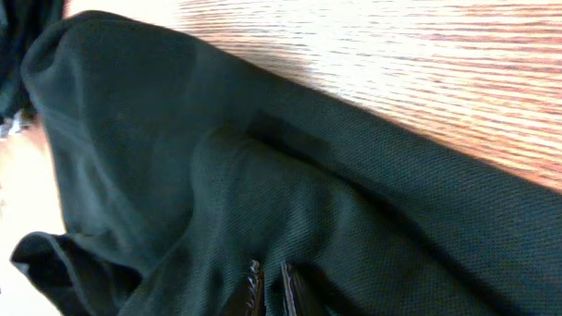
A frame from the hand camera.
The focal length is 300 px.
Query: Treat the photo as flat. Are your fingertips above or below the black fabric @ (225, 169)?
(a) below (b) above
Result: (a)
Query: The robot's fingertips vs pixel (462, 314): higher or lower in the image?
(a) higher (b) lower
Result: (a)
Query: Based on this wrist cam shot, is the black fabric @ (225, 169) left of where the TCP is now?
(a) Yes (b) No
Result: (a)
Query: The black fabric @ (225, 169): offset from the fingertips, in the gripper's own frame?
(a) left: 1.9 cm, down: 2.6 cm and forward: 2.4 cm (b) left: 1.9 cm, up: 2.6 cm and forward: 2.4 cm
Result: (b)
